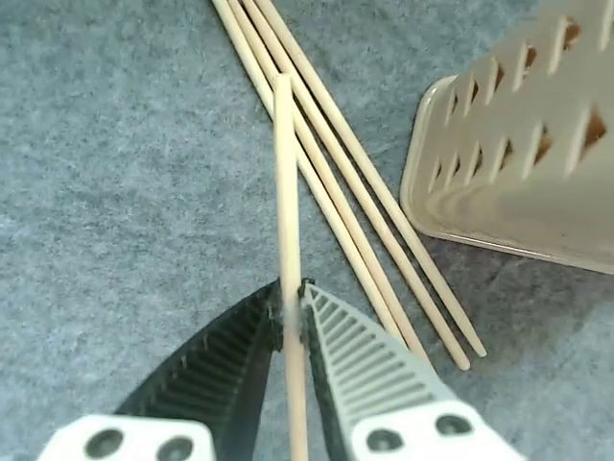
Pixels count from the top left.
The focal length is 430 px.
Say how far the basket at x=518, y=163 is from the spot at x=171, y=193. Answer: 13.5 centimeters
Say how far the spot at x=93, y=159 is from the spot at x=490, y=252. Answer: 18.0 centimeters
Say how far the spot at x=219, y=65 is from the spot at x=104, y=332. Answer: 12.4 centimeters
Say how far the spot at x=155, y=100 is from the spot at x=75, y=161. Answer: 4.2 centimeters
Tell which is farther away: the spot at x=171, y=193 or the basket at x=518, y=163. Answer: the spot at x=171, y=193
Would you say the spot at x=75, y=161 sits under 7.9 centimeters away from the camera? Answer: no
